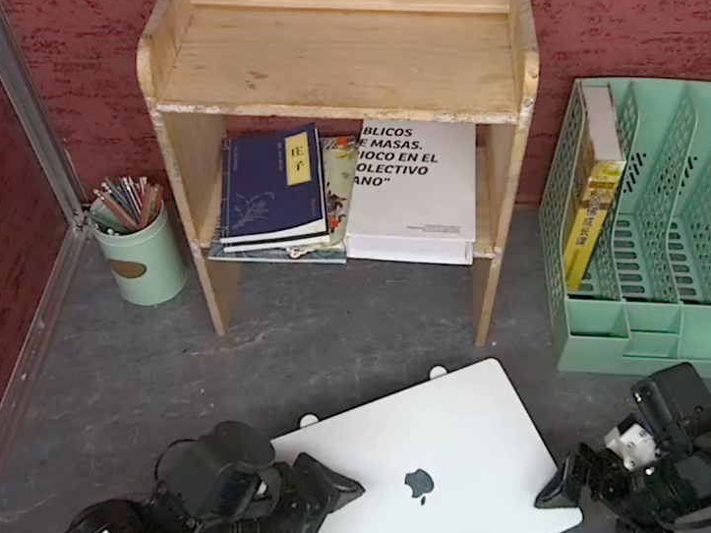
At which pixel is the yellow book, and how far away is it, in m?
(580, 253), 1.048 m
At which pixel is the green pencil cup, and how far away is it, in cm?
(155, 275), 106.6 cm
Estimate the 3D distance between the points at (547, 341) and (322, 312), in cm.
34.4
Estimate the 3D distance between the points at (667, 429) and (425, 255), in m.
0.341
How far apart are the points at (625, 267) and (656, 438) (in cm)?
51.6
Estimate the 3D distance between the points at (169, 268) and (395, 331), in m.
0.350
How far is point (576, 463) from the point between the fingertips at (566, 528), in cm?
10.2
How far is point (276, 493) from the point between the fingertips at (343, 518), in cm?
10.3
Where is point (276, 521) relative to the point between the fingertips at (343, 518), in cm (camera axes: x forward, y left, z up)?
-9.8, 5.3, 3.1
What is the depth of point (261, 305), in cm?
110.0
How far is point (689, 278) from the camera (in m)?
1.136
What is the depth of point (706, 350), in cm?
100.8
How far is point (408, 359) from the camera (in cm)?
104.2
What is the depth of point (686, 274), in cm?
114.4
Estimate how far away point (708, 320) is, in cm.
100.2
